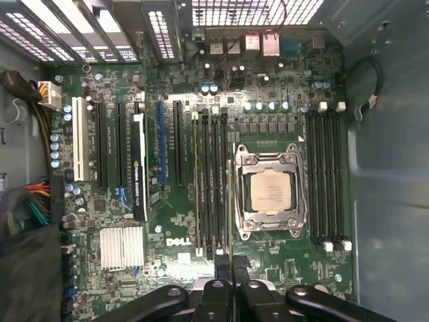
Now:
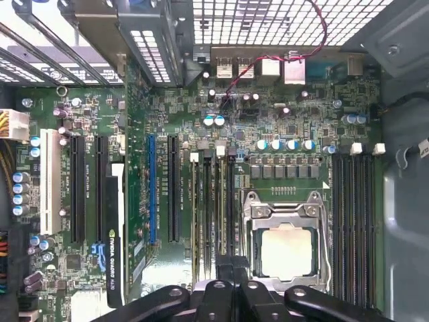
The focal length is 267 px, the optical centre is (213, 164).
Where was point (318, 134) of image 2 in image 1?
[293, 98]
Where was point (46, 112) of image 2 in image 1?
[74, 86]
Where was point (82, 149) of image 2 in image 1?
[104, 113]
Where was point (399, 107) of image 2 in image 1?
[355, 73]
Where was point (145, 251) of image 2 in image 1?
[158, 188]
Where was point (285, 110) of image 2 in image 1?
[266, 78]
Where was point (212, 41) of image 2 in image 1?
[206, 24]
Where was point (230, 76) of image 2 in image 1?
[221, 52]
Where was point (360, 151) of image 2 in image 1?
[325, 108]
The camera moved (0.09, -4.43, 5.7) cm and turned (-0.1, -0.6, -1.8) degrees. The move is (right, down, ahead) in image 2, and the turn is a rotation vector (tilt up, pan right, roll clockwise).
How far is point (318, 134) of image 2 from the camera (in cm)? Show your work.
Same point in image 1: (293, 98)
Lens distortion: small
Corrected for the turn = (293, 98) rotated by (0.1, 0.6, 1.8) degrees = (298, 100)
Shift in y = 100 - 134 = -34 px
Pixels from centre = 100 - 164 = -64 px
Depth = (focal length * move down - pixels from centre * move ahead) / shift = (267 * (-4.43) - (-64) * 5.7) / (-34) = (-1182.81 - (-364.8)) / (-34) = -818.01 / (-34) = 24.1 cm
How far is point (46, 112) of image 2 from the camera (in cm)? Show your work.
Same point in image 1: (74, 86)
Lens distortion: small
Corrected for the turn = (74, 86) rotated by (0.1, 0.6, 1.8) degrees = (80, 82)
Shift in x = 80 - 46 = 34 px
Pixels from centre = 80 - 213 = -133 px
Depth = (focal length * move right - pixels from centre * move ahead) / shift = (267 * 0.09 - (-133) * 5.7) / 34 = (24.03 - (-758.1)) / 34 = 782.13 / 34 = 23.0 cm
